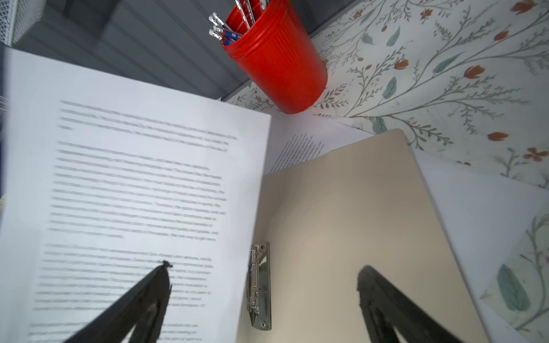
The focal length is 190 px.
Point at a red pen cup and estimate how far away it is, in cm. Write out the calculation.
Position in the image: (275, 54)
Endpoints: (255, 22), (303, 110)
Size in pixels = sqrt((303 - 255)**2 + (110 - 22)**2) = 100 px
Physical size ~ 14.7 cm
Depth = focal length * physical size / size in pixels = 190 * 14.7 / 100 = 27.9 cm
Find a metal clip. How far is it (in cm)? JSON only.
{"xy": [258, 294], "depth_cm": 26.7}
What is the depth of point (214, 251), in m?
0.181
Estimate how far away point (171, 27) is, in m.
0.417
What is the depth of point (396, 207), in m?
0.206
